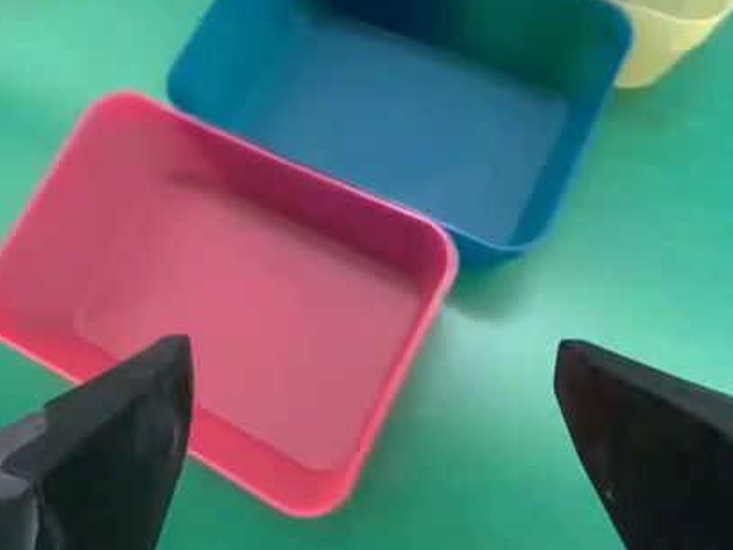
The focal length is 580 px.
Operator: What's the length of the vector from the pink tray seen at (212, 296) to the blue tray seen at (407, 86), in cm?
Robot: 15.9
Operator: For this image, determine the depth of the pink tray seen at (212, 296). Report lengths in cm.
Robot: 30.1
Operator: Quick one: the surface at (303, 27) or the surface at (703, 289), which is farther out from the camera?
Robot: surface at (303, 27)
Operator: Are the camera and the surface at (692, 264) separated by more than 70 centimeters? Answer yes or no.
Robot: no
